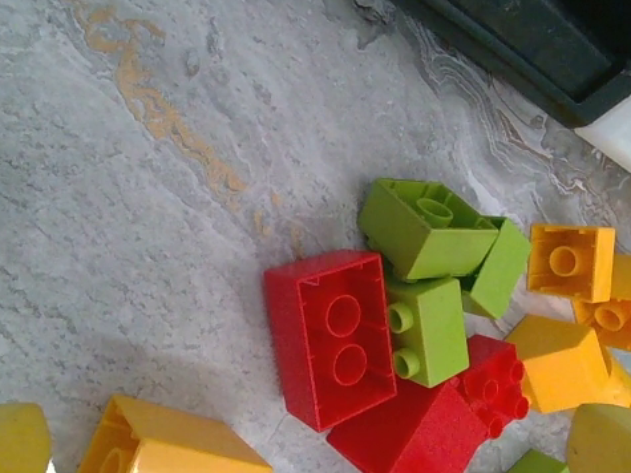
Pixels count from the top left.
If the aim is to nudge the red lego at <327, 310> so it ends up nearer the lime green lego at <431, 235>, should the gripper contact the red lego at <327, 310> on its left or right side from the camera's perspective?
Left
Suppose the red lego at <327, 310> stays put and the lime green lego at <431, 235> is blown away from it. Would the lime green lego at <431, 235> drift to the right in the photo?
Yes
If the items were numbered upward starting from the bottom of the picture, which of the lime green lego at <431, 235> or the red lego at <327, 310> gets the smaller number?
The red lego
